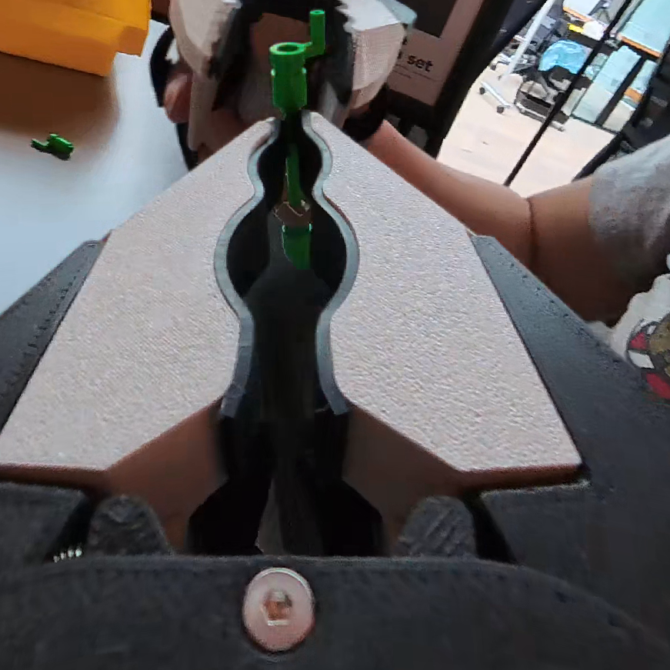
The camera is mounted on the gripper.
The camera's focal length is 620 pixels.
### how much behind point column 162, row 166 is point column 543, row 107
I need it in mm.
From the camera, point column 543, row 107 is more distant than point column 162, row 166 by 3833 mm.

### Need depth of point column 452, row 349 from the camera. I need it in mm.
Point column 452, row 349 has a depth from the camera of 81 mm.

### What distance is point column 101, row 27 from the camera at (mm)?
The distance between the lens and point column 101, row 27 is 406 mm.

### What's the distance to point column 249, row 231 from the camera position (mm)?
The picture puts point column 249, row 231 at a depth of 100 mm.

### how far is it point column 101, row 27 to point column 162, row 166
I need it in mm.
Between point column 101, row 27 and point column 162, row 166, the distance is 127 mm.

